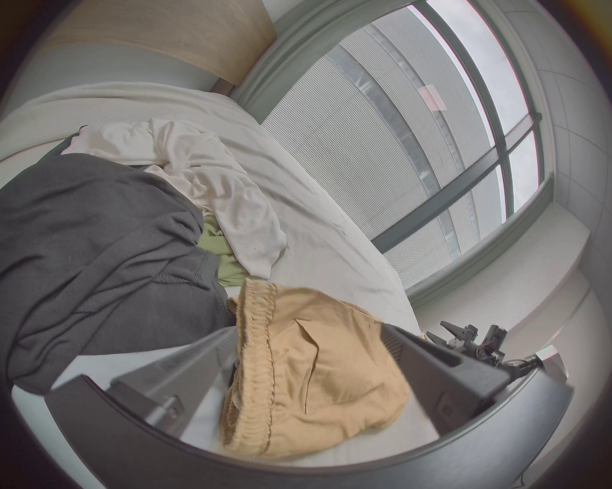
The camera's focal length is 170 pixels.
depth to the surface at column 417, row 168: 106.9 cm.
closer to camera (the surface at column 337, row 207 vs the surface at column 239, row 322): The surface at column 239, row 322.
the surface at column 315, row 206 depth estimate: 62.6 cm.
proximity winner the surface at column 269, row 259 vs the surface at column 417, row 178: The surface at column 269, row 259.
